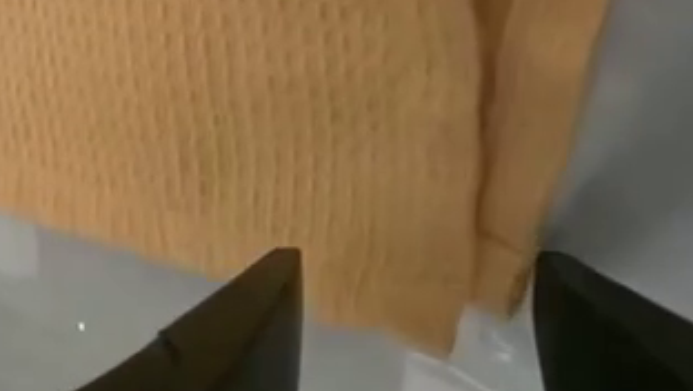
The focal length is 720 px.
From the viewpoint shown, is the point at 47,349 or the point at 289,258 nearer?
the point at 289,258

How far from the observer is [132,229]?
142 millimetres

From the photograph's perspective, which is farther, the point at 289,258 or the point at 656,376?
the point at 289,258

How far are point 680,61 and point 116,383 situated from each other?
2.95 inches

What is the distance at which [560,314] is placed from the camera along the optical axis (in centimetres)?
9.4

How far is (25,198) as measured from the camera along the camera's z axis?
0.15 metres

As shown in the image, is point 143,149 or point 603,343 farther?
point 143,149

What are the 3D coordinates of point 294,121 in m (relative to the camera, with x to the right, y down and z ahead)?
(-0.008, -0.012, 0.114)

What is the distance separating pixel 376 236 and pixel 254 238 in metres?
0.03

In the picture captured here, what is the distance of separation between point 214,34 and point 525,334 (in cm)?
7.2

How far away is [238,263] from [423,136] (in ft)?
0.16

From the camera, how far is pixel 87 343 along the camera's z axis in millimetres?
185

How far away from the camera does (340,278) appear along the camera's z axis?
0.409ft

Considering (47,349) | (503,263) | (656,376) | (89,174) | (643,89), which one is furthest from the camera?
(47,349)

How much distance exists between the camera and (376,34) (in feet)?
0.33

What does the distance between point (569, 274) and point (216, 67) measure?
0.06 m

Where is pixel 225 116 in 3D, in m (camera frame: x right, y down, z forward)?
(-0.020, -0.013, 0.120)

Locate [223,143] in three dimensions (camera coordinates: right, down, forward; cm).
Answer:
(-2.1, -0.9, 12.3)

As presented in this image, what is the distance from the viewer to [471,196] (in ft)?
0.36

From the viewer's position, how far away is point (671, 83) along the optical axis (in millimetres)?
91

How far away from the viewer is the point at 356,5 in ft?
0.33

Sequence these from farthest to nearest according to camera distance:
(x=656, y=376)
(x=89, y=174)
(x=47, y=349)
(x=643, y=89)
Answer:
(x=47, y=349) → (x=89, y=174) → (x=643, y=89) → (x=656, y=376)

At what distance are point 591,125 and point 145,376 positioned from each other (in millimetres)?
66
